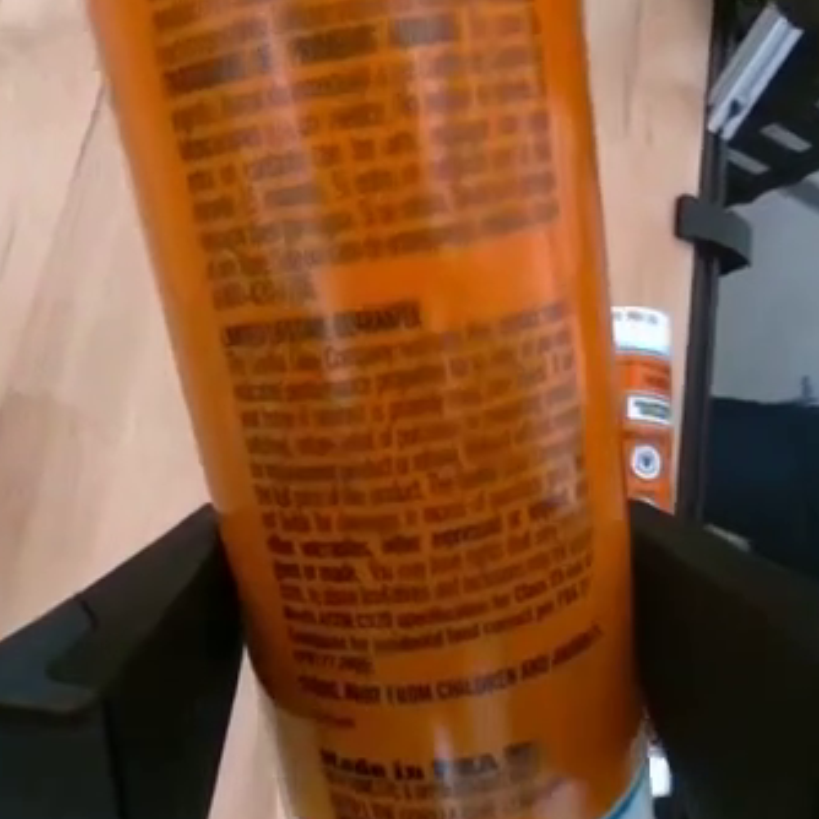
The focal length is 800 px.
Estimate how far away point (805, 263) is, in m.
1.662
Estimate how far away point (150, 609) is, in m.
0.072
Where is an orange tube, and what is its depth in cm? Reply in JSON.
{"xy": [351, 91], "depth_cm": 6.7}
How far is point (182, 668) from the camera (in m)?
0.074
